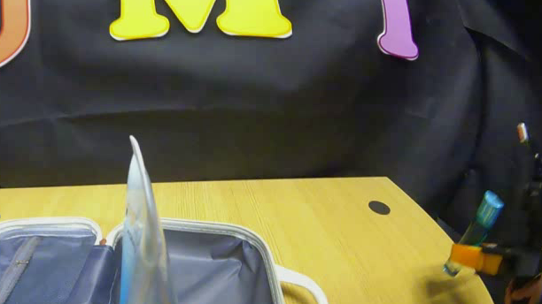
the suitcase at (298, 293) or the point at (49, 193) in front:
The suitcase at (298, 293).
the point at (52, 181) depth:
18.8 in.
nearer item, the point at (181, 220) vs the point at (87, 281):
The point at (87, 281).
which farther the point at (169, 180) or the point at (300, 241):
The point at (169, 180).
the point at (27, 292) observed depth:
7.4 in.
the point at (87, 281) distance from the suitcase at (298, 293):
10.6 in.
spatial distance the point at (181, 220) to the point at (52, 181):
14.6 in.
